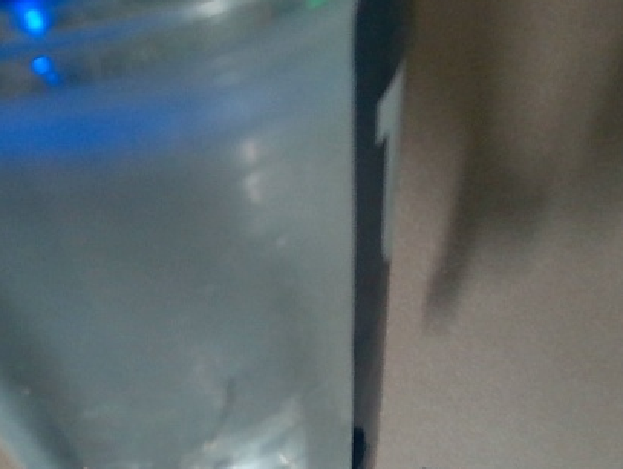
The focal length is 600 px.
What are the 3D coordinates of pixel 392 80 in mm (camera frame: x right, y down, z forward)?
(15, -29, 117)

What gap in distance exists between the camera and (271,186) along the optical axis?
0.09 m

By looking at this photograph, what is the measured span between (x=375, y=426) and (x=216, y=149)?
0.14 meters

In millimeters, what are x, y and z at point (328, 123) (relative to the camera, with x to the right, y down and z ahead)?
(3, -19, 103)

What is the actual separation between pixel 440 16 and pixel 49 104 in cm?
6.9

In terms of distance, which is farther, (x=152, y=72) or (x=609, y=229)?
(x=609, y=229)

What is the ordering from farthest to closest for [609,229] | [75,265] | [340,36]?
[609,229]
[340,36]
[75,265]

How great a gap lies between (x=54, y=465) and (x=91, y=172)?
45 millimetres

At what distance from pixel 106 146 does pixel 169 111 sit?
1.0 cm

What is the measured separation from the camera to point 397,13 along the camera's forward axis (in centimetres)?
10.9

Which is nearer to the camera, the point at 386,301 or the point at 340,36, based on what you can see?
the point at 340,36

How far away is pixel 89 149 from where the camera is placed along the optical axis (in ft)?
0.26

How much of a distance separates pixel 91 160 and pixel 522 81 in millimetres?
83

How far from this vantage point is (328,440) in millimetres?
95

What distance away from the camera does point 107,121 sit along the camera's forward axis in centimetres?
8.2

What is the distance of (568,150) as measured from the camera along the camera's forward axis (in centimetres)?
12.9

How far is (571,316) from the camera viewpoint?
0.17m

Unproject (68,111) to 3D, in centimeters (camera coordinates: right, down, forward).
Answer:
(-3.4, -1.7, 8.3)

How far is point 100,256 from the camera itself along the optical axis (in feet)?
0.25

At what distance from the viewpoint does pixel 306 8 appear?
103mm

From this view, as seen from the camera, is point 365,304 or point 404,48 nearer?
point 404,48

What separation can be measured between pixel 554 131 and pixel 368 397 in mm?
99

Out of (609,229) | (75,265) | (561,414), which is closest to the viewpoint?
(75,265)
